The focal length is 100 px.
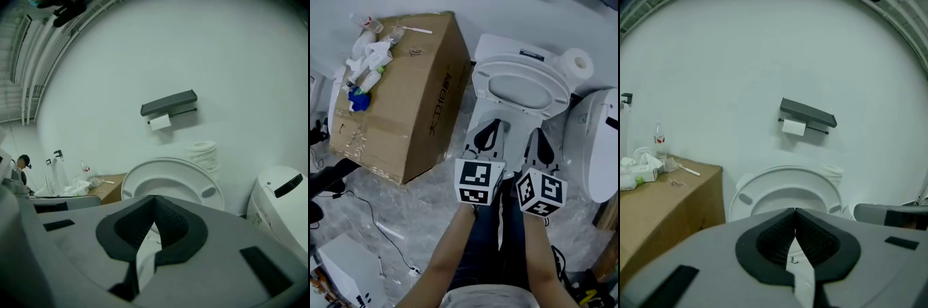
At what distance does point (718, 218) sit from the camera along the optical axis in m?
0.551

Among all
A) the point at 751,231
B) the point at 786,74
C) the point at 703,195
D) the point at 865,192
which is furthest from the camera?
the point at 865,192

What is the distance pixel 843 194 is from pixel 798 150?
504 millimetres

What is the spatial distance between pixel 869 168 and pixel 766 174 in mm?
784

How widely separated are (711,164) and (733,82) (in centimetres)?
46.7

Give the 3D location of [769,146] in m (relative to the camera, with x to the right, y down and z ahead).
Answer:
(-0.026, -0.040, 0.548)

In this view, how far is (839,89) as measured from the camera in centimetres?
45.4

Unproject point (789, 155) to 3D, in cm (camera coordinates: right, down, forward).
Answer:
(8.5, 0.7, 55.8)

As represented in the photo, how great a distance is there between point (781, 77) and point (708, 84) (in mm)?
403

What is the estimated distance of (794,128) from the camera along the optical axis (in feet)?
1.508

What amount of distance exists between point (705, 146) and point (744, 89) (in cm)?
37.8

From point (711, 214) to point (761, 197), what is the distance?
1.322ft

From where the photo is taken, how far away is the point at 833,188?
27.8 cm

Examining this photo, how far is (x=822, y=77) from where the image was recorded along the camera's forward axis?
44.5 cm

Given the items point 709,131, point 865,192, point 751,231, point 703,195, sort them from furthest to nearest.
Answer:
point 865,192 > point 709,131 > point 703,195 > point 751,231

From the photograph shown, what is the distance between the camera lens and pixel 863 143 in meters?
0.524

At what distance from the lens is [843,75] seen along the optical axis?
1.411 ft

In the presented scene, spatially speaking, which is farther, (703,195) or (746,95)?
(746,95)

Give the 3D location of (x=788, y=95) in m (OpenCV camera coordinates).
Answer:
(0.064, -0.301, 0.479)

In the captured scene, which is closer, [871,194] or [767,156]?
[767,156]

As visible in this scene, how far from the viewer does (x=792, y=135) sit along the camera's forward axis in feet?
1.753

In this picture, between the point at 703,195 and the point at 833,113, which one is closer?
the point at 703,195

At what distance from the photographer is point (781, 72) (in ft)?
1.479
